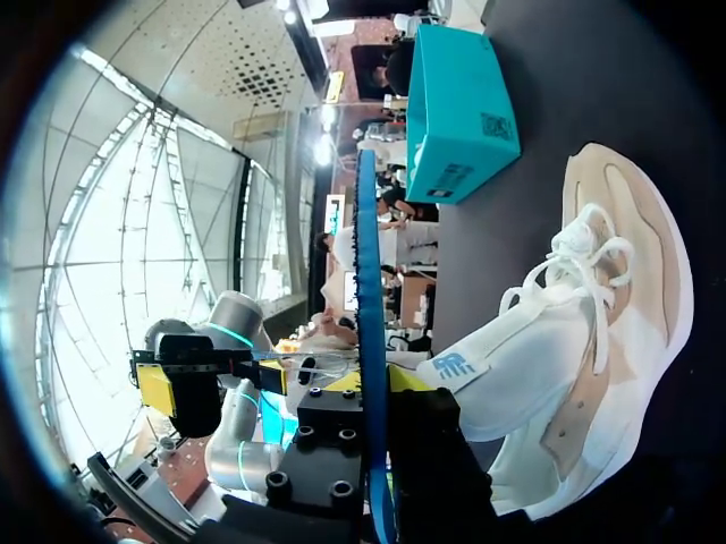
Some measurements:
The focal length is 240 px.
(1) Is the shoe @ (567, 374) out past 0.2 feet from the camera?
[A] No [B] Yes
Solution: [B]
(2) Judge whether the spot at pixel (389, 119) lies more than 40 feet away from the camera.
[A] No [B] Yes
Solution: [A]
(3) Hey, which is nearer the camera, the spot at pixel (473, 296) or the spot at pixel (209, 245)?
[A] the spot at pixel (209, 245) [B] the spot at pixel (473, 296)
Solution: [B]
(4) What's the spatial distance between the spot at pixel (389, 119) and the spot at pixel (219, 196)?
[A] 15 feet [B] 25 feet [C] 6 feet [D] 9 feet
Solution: [A]
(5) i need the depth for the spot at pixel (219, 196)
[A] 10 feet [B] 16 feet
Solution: [B]
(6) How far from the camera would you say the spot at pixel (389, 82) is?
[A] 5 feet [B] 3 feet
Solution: [A]
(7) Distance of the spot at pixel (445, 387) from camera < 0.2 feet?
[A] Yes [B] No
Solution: [B]
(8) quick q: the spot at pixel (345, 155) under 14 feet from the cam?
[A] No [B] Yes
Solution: [A]
